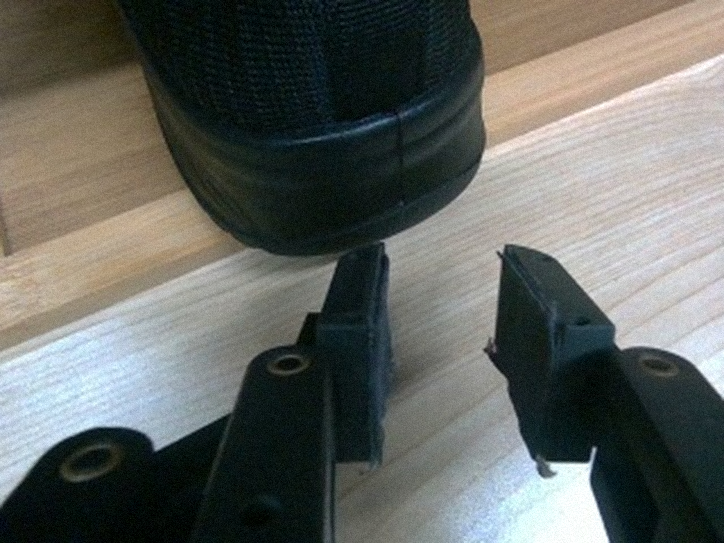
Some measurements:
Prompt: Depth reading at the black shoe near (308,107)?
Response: 94 mm

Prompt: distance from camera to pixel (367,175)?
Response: 106 mm

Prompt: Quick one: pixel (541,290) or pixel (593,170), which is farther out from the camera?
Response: Pixel (593,170)

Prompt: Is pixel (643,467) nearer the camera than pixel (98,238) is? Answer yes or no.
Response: Yes

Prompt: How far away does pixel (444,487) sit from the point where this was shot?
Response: 123 mm

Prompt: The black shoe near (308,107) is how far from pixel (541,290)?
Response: 55 mm

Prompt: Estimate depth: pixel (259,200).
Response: 113 mm

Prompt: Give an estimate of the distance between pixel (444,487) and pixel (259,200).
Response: 84 mm

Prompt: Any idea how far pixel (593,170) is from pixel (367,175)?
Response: 95 mm

